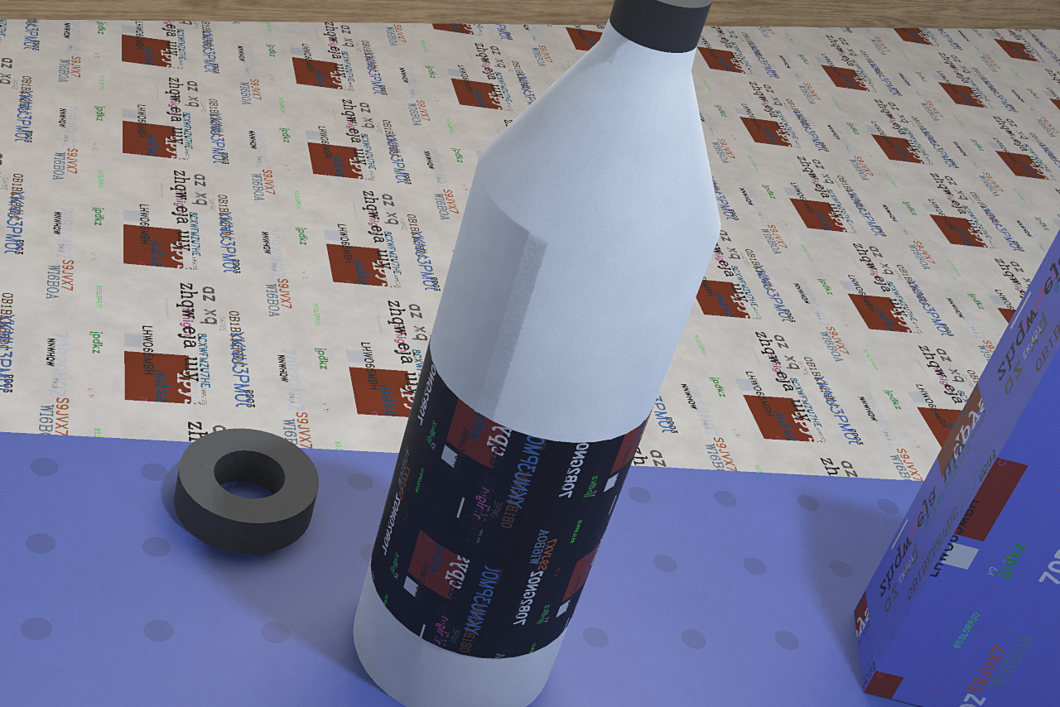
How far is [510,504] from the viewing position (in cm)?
56.5

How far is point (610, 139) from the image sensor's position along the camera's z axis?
1.632 ft

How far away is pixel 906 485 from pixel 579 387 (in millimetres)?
372

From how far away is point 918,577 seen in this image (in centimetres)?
67.8

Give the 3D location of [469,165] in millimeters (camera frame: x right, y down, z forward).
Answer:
(-113, -347, 2853)

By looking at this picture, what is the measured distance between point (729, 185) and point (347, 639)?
248.8 cm

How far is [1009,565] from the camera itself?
659 mm

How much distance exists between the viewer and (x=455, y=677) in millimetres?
620

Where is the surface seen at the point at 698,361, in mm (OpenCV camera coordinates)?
(276, 13, 2531)

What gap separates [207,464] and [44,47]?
231.6 cm

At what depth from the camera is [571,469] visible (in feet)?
1.831

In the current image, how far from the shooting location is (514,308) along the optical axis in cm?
52.2

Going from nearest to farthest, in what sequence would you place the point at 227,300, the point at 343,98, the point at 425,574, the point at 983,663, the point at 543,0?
the point at 425,574 < the point at 983,663 < the point at 227,300 < the point at 343,98 < the point at 543,0

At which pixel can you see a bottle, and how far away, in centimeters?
(542,367), 52.9 centimeters

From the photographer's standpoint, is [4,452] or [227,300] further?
[227,300]

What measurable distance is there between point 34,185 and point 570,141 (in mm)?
2114

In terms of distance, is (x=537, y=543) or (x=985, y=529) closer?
(x=537, y=543)

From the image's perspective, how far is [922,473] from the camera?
8.004 ft
